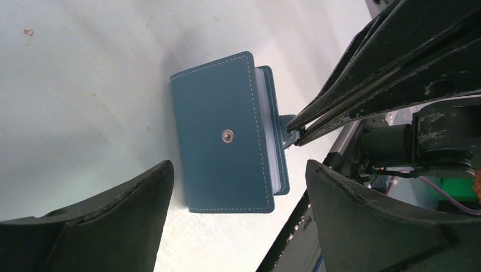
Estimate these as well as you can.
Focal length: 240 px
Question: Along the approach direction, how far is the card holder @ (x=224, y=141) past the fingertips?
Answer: 2.0cm

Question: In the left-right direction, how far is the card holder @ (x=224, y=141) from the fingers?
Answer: left 1.0cm

